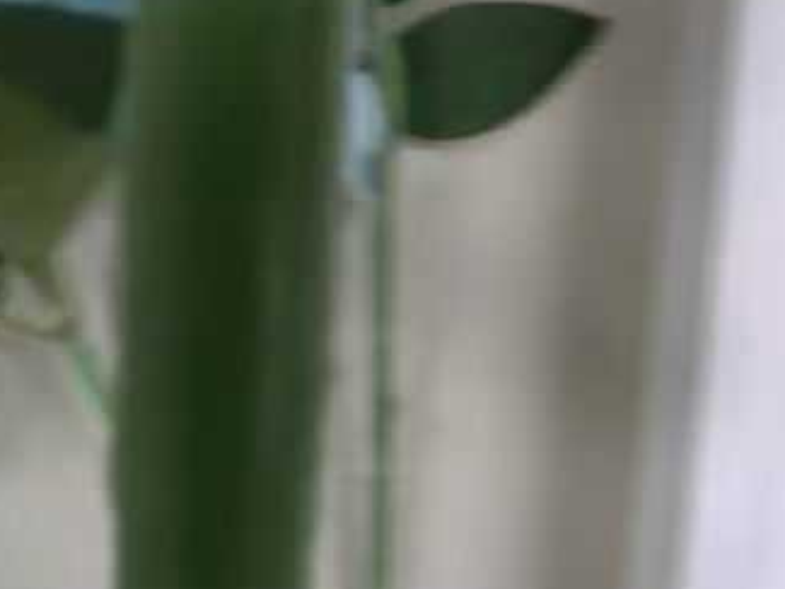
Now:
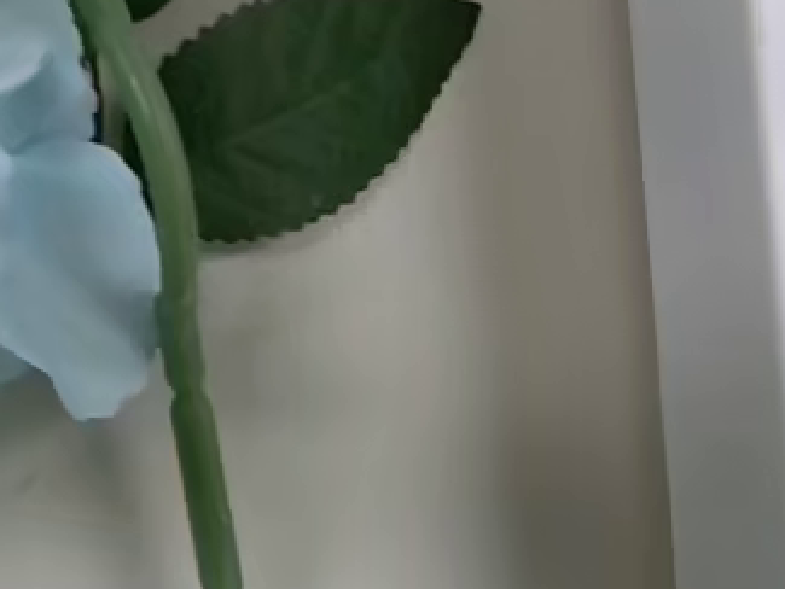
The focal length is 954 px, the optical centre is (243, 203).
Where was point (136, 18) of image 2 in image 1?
[397, 4]
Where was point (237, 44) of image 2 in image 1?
[452, 26]
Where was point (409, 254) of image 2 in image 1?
[536, 166]
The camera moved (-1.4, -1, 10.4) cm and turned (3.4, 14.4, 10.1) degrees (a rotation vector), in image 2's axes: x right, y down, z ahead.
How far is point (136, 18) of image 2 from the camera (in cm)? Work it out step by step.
In image 1: (397, 4)
Lens distortion: small
Corrected for the turn = (397, 4) rotated by (-3.4, -14.4, -10.1) degrees = (125, 61)
Shift in y = 61 - 18 = 43 px
Pixels from centre = 61 - 203 = -142 px
Depth = (focal length · move down - pixels from centre · move ahead) / shift = (954 · (-1) - (-142) · 10.4) / 43 = (-954 - (-1476.8)) / 43 = 522.8 / 43 = 12.2 cm
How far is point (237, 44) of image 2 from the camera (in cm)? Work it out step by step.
In image 1: (452, 26)
Lens distortion: small
Corrected for the turn = (452, 26) rotated by (-3.4, -14.4, -10.1) degrees = (181, 75)
Shift in x = 181 - 237 = -56 px
Pixels from centre = 181 - 243 = -62 px
Depth = (focal length · move right - pixels from centre · move ahead) / shift = (954 · (-1.4) - (-62) · 10.4) / (-56) = (-1335.6 - (-644.8)) / (-56) = -690.8 / (-56) = 12.3 cm
